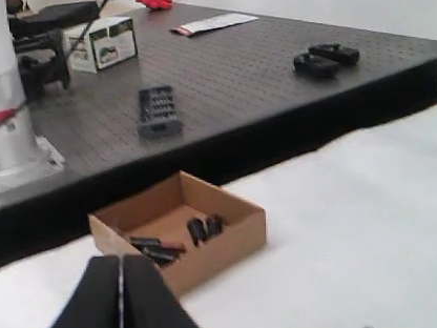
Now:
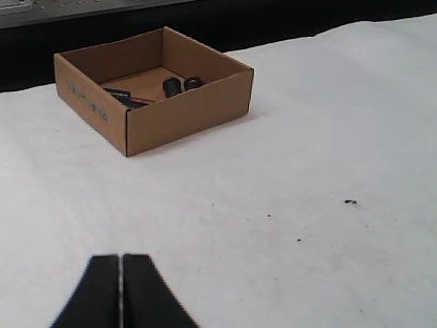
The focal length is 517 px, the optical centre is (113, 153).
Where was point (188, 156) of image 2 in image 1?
[219, 298]
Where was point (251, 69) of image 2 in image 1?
[263, 210]
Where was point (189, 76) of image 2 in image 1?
[210, 213]
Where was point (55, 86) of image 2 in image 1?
[92, 237]
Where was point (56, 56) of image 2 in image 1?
[89, 216]
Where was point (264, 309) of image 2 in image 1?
out of view
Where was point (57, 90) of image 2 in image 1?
[94, 241]
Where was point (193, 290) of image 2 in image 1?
out of view
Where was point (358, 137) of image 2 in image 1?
[370, 257]
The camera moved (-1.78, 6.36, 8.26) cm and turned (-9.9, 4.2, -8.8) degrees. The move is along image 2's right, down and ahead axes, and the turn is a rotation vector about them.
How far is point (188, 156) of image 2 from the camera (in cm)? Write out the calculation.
Same point in image 1: (219, 298)
Lens distortion: small
With the camera's turn undone = (219, 298) rotated by (9.9, -4.2, 8.8) degrees = (162, 215)
Parallax in y = 215 - 156 = 59 px
Pixels from centre = 215 - 153 = 62 px
Depth = (focal length * move down - pixels from centre * move ahead) / parallax = (517 * 6.36 - 62 * 8.26) / 59 = (3288.12 - 512.12) / 59 = 2776 / 59 = 47.1 cm
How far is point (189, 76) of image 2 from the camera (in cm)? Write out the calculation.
Same point in image 1: (210, 213)
Lens distortion: small
With the camera's turn undone = (210, 213) rotated by (9.9, -4.2, 8.8) degrees = (167, 135)
Parallax in y = 135 - 76 = 59 px
Pixels from centre = 135 - 153 = -18 px
Depth = (focal length * move down - pixels from centre * move ahead) / parallax = (517 * 6.36 - (-18) * 8.26) / 59 = (3288.12 - (-148.68)) / 59 = 3436.8 / 59 = 58.3 cm
